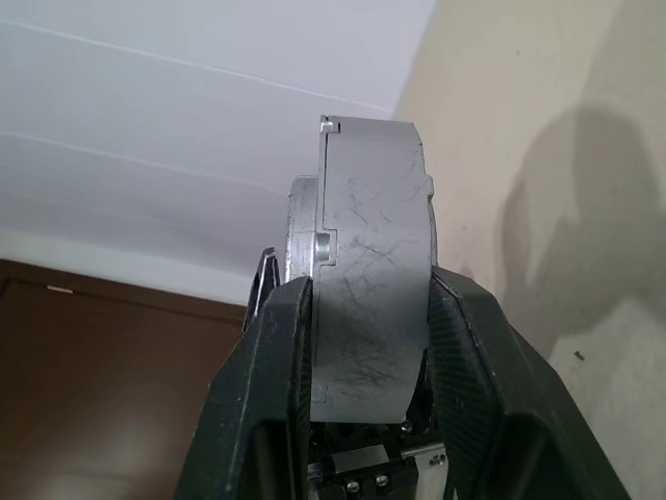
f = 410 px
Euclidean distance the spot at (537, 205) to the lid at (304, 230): 16cm.
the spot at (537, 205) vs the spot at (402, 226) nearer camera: The spot at (402, 226).
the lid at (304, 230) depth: 10cm.
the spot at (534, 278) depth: 21cm.
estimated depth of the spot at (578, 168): 19cm.
